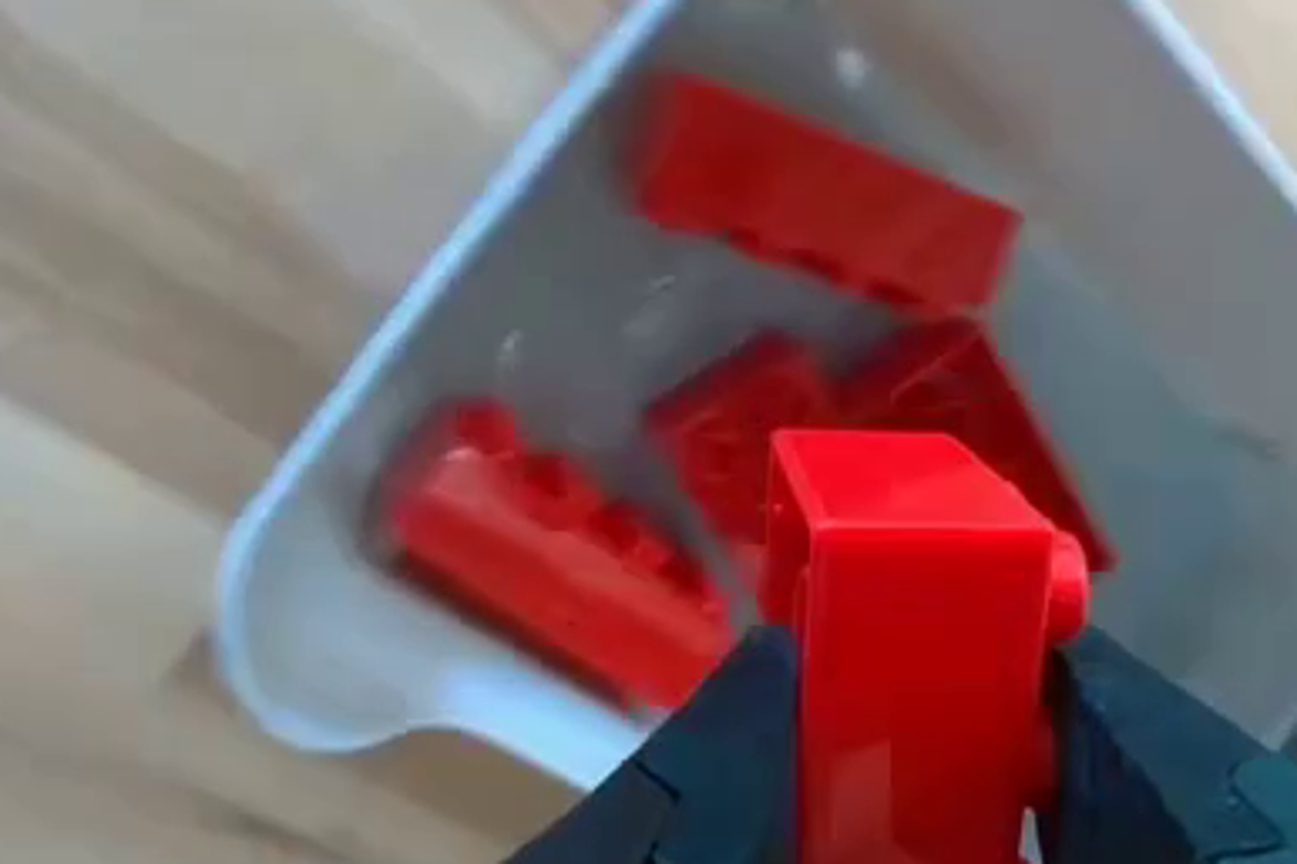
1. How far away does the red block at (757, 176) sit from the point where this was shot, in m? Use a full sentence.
The camera depth at the red block at (757, 176) is 0.182 m.
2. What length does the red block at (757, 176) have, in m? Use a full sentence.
Physically, the red block at (757, 176) is about 0.067 m in length.
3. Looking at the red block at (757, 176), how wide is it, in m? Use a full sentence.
The red block at (757, 176) is approximately 0.023 m in width.
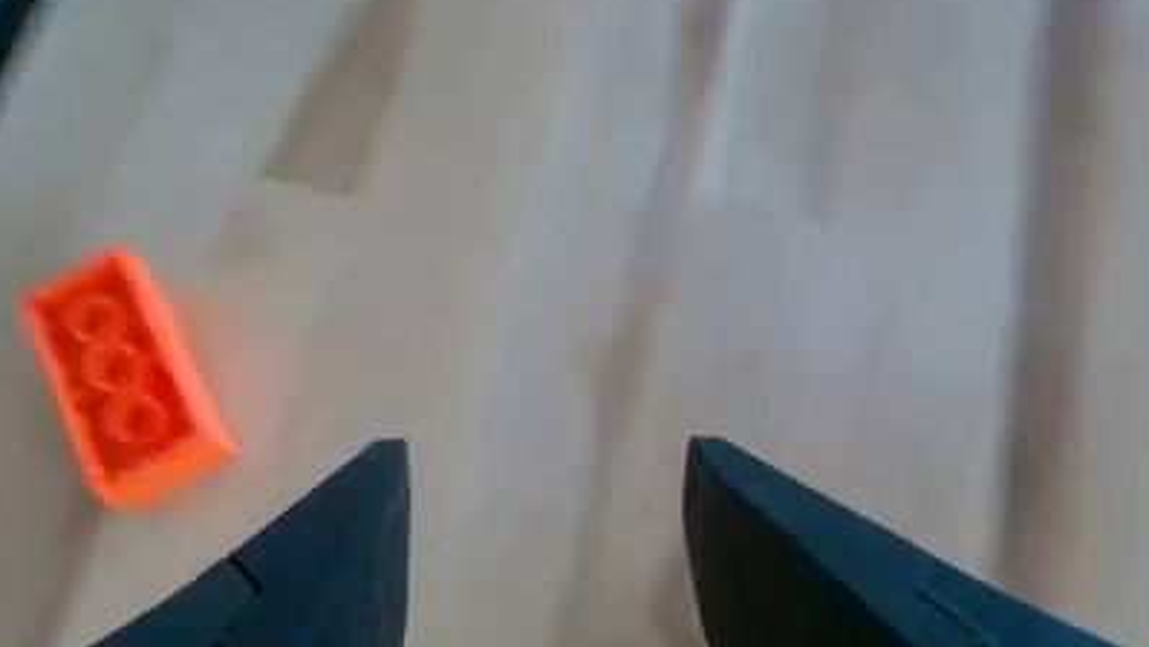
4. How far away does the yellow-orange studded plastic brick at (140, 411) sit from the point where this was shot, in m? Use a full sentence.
The camera depth at the yellow-orange studded plastic brick at (140, 411) is 0.243 m.
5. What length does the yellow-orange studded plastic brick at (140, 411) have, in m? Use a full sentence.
Physically, the yellow-orange studded plastic brick at (140, 411) is about 0.066 m in length.
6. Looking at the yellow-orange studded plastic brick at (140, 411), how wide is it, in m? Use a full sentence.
The yellow-orange studded plastic brick at (140, 411) is approximately 0.036 m in width.
